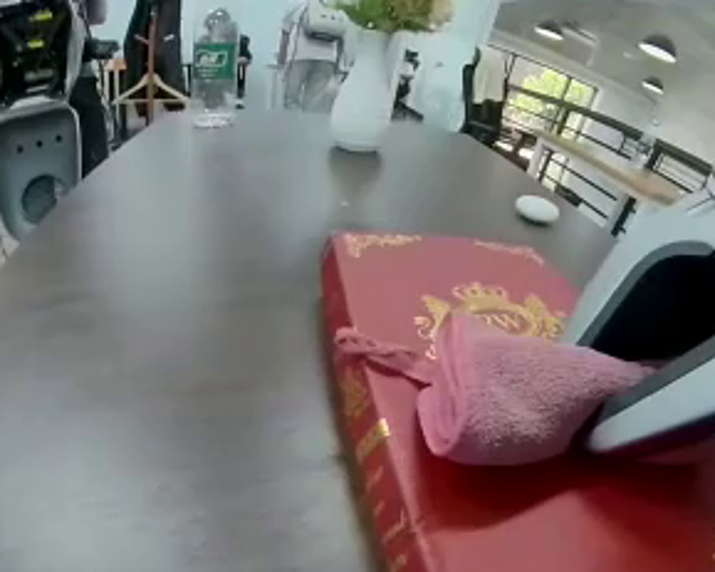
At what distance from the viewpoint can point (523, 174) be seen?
2.597ft

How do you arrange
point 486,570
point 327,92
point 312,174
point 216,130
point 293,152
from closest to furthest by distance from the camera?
point 486,570 < point 312,174 < point 293,152 < point 216,130 < point 327,92

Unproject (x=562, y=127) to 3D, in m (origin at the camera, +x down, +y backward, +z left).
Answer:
(-2.072, -4.127, -2.300)

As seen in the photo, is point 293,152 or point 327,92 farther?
point 327,92

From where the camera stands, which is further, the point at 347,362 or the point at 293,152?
the point at 293,152

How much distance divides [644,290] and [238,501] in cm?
20.0

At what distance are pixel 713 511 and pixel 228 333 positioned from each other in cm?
28.9

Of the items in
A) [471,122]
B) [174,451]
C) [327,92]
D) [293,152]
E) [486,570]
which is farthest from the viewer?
[327,92]

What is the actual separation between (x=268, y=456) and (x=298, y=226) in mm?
265

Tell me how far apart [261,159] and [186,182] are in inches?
5.23

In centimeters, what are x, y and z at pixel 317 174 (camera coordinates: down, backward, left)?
(-15.6, -56.0, 5.8)

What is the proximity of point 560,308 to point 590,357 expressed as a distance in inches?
4.35

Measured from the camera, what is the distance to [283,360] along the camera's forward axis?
23.3 cm

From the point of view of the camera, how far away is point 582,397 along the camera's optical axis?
0.370ft

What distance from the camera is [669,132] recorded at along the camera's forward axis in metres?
3.751

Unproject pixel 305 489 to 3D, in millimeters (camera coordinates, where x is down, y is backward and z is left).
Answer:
(89, -158, 28)

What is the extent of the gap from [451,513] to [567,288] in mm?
204

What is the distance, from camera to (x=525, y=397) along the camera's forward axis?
111 mm

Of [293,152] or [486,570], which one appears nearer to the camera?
[486,570]

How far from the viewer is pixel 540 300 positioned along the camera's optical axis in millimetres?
229

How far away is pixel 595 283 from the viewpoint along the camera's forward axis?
149 millimetres

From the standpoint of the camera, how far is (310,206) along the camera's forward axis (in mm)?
449

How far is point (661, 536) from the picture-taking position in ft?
0.280
